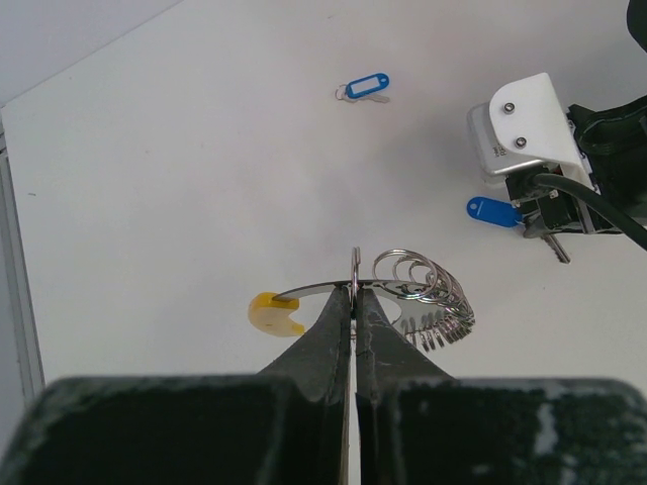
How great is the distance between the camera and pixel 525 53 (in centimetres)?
43.1

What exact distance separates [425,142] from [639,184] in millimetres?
219

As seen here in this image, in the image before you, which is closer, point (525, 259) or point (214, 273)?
point (525, 259)

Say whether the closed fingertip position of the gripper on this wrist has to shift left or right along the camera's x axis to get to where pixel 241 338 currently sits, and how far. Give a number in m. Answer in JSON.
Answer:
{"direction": "left", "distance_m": 0.085}

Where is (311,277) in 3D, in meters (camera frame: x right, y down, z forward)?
(-0.010, 0.032, 0.406)

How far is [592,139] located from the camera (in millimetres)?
240

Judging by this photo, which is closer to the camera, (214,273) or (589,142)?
(589,142)

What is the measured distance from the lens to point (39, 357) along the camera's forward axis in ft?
1.540

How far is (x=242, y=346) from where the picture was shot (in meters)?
0.401

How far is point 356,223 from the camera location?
1.358ft

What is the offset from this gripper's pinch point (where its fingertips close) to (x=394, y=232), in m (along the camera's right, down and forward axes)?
(0.056, -0.027, 0.250)

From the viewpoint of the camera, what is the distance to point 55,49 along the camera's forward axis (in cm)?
60.5

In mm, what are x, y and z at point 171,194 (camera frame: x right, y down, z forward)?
(-165, -52, 493)

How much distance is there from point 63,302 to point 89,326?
0.049 meters

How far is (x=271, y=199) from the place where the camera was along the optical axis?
45.2 cm

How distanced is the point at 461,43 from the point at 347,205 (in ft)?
0.723

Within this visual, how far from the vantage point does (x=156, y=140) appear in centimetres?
53.0

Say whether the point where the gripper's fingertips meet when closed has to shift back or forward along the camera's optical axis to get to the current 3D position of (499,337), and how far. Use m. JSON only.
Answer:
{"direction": "forward", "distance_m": 0.189}

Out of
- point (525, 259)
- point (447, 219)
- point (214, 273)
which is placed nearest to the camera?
point (525, 259)

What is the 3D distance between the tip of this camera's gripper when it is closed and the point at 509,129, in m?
0.127

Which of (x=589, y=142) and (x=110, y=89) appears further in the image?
(x=110, y=89)

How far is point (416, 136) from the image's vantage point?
431mm

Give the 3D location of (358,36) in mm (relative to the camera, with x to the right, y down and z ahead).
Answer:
(41, -238, 504)

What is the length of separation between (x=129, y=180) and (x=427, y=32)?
0.375m

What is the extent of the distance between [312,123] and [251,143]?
7.2 cm

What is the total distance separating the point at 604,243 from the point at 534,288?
2.75 inches

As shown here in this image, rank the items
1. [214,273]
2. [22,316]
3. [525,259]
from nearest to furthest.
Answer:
[525,259] → [214,273] → [22,316]
